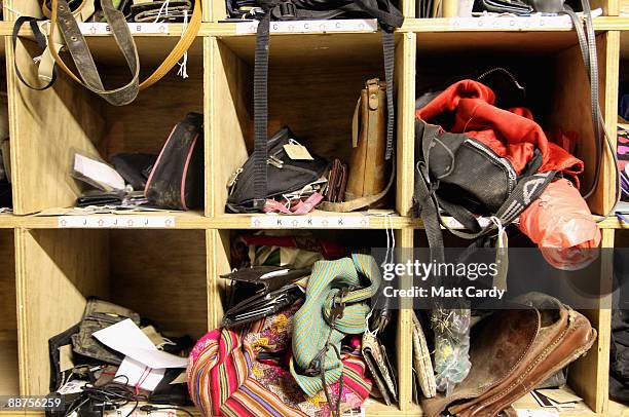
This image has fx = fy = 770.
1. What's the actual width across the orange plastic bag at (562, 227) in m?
0.15 m
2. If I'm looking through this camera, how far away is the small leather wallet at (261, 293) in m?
1.44 m
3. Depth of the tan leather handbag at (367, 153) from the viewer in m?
1.48 m
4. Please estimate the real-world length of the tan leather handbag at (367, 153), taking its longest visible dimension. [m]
0.25 m
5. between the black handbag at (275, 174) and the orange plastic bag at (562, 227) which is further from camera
the black handbag
